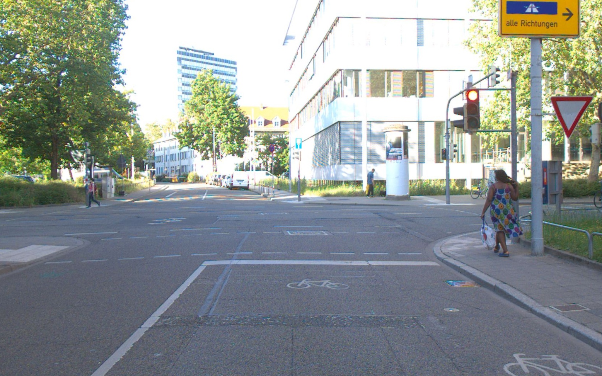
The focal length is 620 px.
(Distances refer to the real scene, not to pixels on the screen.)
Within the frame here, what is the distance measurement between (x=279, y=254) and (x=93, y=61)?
2431 cm

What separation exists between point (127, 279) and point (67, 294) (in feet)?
3.61

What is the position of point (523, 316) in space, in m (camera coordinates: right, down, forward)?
(2.57, 1.41, 7.14)

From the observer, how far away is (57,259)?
13080 millimetres

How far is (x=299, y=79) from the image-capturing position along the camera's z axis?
77.7 metres

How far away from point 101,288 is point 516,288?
5876 millimetres

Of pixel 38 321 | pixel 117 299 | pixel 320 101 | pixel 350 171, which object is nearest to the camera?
pixel 38 321

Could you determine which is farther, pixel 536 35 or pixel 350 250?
pixel 350 250

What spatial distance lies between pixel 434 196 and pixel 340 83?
43.4ft

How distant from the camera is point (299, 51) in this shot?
78.2m

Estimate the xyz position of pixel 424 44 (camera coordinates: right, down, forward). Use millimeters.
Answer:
(9498, -10519, 47536)

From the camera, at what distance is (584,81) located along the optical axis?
3501 cm

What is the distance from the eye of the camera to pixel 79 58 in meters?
33.1

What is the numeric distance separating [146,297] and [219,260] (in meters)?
3.34

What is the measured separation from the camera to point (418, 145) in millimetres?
47550

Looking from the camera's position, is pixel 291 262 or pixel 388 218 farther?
pixel 388 218

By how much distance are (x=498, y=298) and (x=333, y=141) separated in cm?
4270

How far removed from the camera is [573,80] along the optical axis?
40.3 m

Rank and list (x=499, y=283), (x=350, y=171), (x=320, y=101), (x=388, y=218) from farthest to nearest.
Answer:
(x=320, y=101)
(x=350, y=171)
(x=388, y=218)
(x=499, y=283)

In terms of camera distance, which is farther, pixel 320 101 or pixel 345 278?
pixel 320 101

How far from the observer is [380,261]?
11.4 m

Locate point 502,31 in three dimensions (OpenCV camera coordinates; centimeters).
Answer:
(350, -259, 1068)

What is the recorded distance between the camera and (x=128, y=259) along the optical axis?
488 inches
